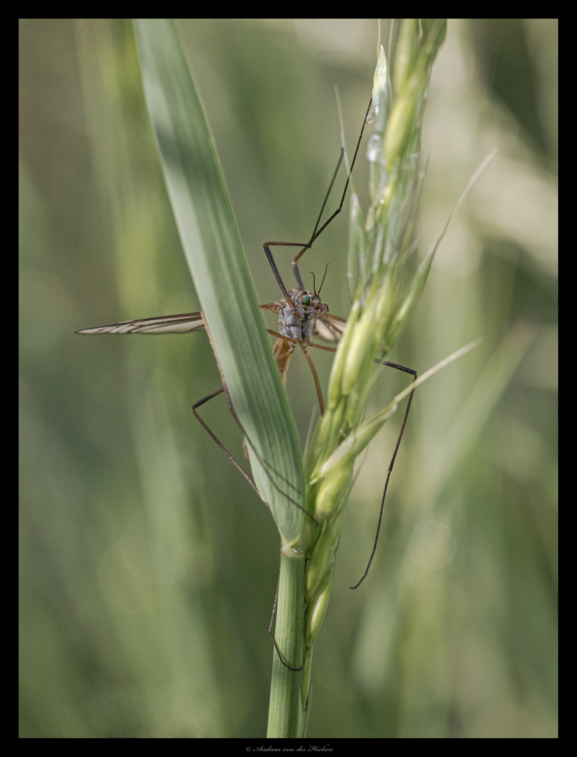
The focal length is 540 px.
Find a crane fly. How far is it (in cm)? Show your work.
Pixel: (290, 333)
Edges: (281, 661), (367, 111)
Size in pixels = sqrt((367 - 281)^2 + (661 - 111)^2) = 557 px
True size ≈ 5.5 cm
Depth = focal length * true size / size in pixels = 540 * 5.5 / 557 = 5.3 cm
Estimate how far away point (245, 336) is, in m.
0.026
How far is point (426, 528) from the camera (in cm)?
5.3
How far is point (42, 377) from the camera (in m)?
0.064
